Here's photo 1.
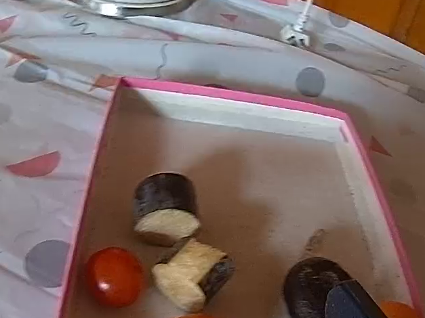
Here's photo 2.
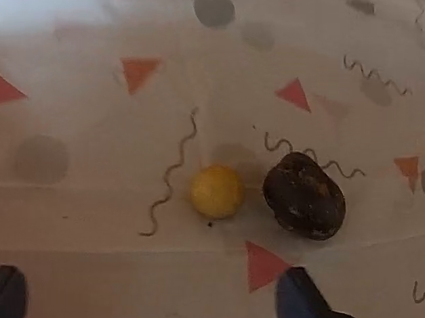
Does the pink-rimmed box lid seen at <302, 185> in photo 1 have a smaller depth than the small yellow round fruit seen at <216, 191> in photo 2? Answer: No.
